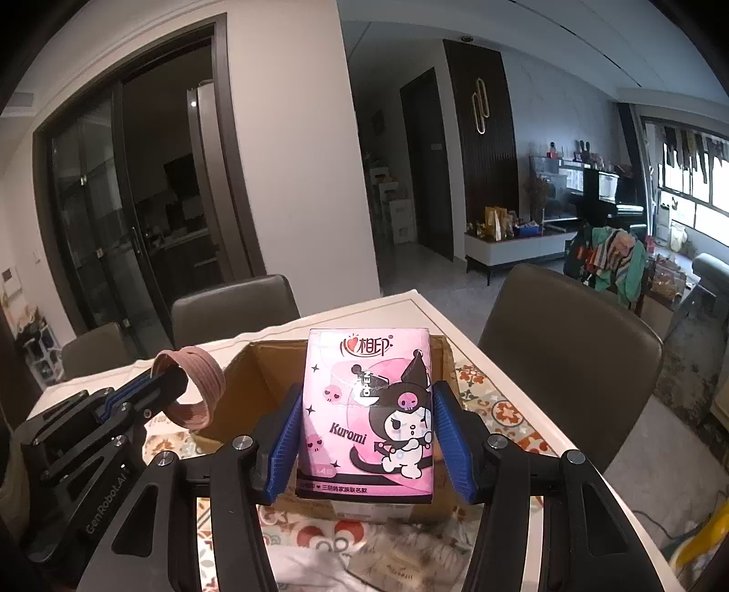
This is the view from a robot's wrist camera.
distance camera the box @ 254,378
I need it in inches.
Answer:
About 12.4 inches.
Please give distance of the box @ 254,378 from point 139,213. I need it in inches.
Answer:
About 152.7 inches.
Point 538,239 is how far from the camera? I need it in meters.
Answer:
About 2.148 meters.
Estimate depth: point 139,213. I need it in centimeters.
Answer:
About 257.4 centimeters.
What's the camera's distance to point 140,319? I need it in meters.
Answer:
About 1.415 meters.
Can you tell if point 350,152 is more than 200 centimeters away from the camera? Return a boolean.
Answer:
False
